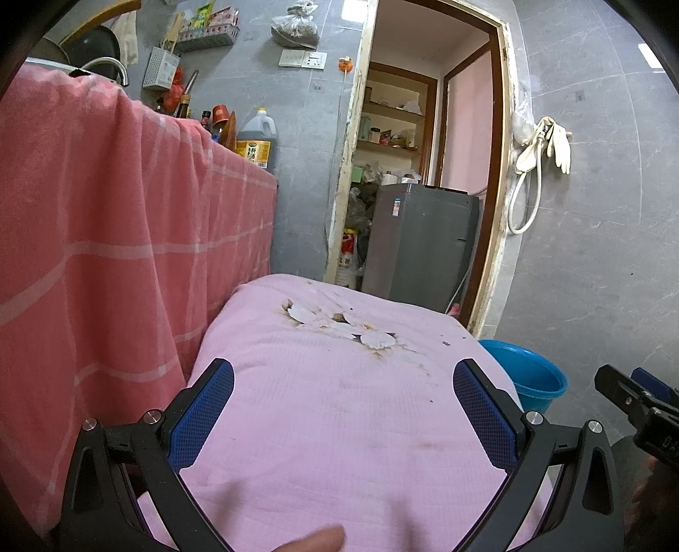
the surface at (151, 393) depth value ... 17.4 centimetres
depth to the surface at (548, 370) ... 48.0 centimetres
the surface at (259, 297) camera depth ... 39.6 centimetres
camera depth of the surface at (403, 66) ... 169.2 centimetres
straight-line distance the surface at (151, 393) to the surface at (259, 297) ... 24.0 centimetres
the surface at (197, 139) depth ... 20.7 centimetres
